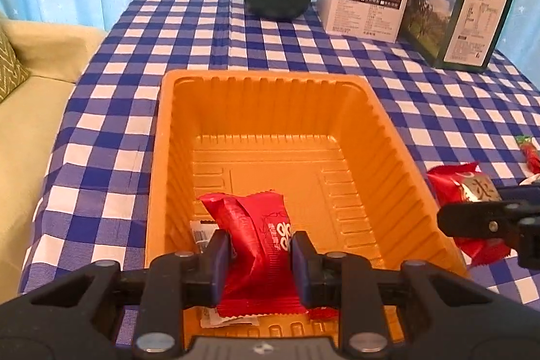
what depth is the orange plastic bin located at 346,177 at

360 millimetres.

